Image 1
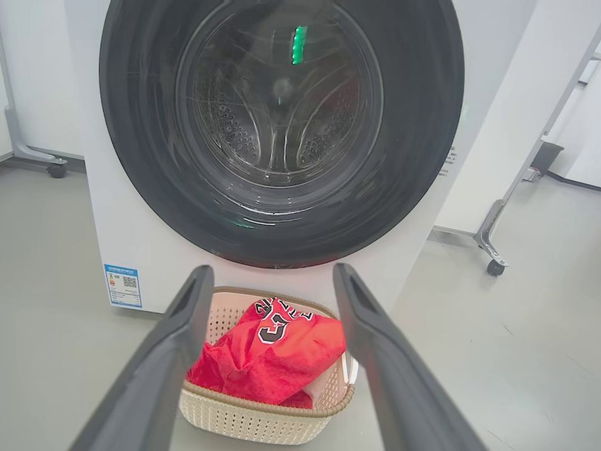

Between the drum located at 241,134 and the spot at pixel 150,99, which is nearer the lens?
spot at pixel 150,99

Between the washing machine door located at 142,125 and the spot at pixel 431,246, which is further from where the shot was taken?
spot at pixel 431,246

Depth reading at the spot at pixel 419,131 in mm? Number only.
443

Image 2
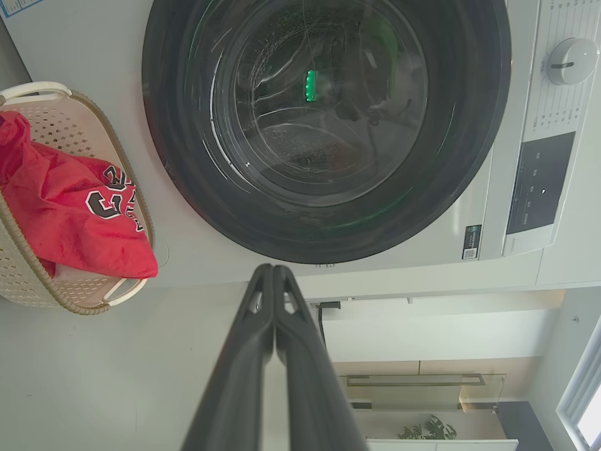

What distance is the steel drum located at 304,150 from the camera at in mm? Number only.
511

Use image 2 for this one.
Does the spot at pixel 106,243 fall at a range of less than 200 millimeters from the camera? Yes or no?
No

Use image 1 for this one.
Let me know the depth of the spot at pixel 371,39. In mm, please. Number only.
411

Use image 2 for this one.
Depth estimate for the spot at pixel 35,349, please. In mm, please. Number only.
393

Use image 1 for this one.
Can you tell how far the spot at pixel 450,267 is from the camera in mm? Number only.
1063

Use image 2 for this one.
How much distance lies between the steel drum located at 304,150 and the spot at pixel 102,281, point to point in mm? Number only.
376

